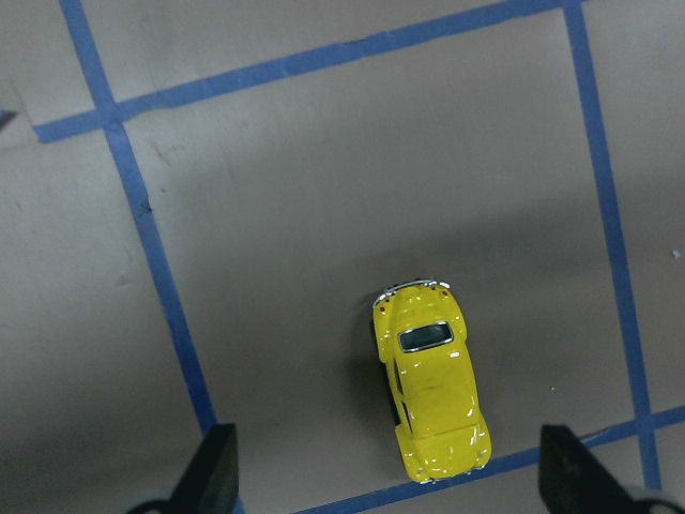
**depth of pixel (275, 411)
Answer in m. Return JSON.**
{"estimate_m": 0.277}

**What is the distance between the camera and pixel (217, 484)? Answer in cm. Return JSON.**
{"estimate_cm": 12.5}

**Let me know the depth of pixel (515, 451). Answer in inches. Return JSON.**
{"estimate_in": 11.4}

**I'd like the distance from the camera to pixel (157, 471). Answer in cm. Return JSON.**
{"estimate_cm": 27.8}

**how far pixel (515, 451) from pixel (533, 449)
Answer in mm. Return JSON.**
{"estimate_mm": 11}

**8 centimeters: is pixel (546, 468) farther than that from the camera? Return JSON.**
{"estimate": true}

